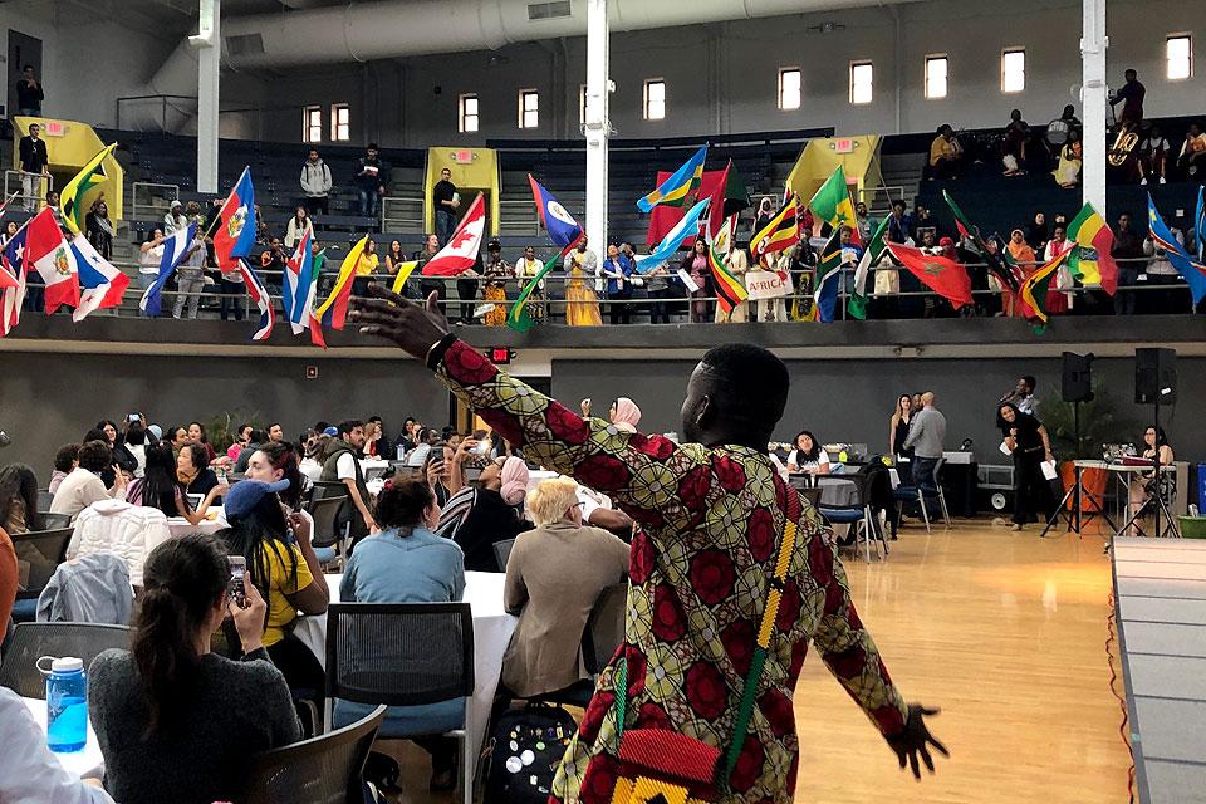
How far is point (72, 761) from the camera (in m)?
2.873
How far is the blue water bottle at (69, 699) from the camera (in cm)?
296.7
